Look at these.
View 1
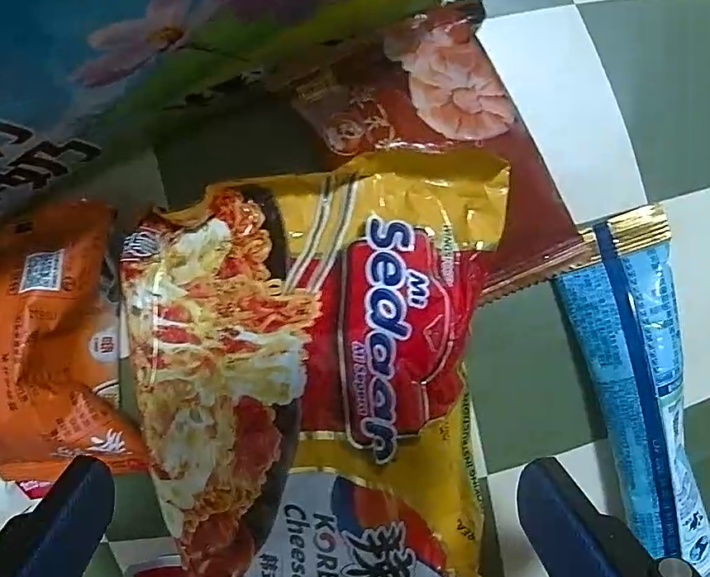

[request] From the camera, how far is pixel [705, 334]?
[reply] around 15.6 centimeters
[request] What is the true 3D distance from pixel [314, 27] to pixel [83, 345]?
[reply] around 12.5 centimeters
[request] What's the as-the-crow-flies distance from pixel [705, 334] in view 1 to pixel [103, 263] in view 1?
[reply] around 21.7 centimeters
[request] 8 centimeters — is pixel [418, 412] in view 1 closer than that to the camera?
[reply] no
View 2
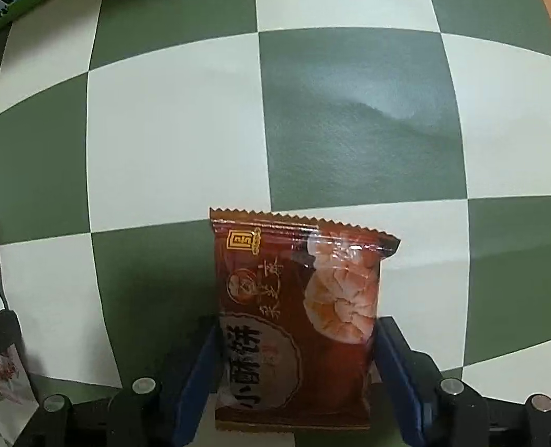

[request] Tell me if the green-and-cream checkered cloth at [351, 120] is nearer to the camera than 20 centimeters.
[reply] yes
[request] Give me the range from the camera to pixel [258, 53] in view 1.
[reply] around 12.6 centimeters
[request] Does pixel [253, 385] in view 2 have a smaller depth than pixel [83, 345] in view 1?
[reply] yes
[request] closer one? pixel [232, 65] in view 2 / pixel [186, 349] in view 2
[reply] pixel [186, 349] in view 2
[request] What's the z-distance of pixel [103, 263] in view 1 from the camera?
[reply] around 15.8 centimeters
